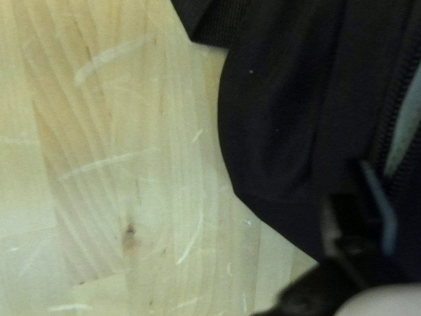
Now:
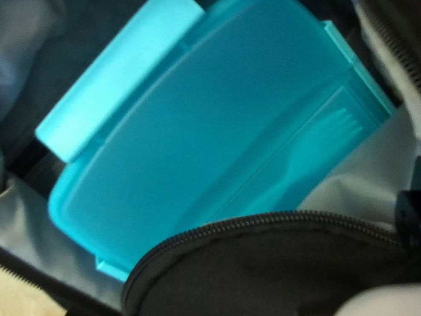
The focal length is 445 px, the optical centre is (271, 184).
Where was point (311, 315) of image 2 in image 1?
on the gripper
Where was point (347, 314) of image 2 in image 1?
on the gripper
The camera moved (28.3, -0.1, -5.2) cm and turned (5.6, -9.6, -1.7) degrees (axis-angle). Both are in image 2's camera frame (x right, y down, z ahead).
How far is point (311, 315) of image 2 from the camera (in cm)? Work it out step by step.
In image 1: it moves with the camera, so can't triangulate
Estimated depth ≈ 10.1 cm
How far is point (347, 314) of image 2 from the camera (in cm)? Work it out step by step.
In image 1: it moves with the camera, so can't triangulate
Estimated depth ≈ 7.7 cm
